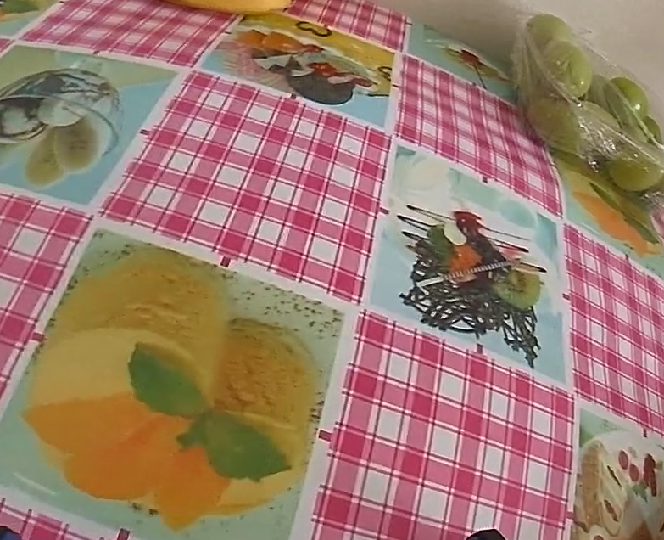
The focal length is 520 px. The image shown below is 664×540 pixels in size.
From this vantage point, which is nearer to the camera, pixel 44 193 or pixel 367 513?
pixel 367 513

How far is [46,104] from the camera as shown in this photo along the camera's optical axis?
0.242m

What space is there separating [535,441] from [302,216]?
15.0cm

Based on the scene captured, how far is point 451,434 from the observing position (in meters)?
0.206

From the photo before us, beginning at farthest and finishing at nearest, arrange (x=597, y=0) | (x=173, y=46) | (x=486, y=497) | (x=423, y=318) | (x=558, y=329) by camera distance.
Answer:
(x=597, y=0) → (x=173, y=46) → (x=558, y=329) → (x=423, y=318) → (x=486, y=497)

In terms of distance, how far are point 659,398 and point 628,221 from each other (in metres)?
0.143

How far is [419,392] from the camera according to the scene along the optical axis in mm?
212

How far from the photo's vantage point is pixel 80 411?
0.535ft

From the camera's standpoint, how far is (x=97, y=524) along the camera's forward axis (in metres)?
0.143

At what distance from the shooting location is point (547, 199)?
323 millimetres

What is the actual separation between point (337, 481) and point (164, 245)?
0.119 metres

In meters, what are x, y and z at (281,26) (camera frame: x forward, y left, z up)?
(0.352, 0.029, 0.180)

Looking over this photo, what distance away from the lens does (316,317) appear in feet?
0.708

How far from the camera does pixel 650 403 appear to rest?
263 mm

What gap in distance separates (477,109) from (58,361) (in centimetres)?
32.5

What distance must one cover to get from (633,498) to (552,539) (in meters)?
0.066

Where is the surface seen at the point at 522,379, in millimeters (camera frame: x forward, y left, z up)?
(234, -93, -48)

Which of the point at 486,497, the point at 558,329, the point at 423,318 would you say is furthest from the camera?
the point at 558,329

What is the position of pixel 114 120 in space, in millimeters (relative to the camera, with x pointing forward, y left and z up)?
(247, 108, 82)

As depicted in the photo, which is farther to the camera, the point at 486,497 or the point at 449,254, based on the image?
the point at 449,254

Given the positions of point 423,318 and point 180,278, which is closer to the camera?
point 180,278

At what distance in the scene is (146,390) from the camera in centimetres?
17.5
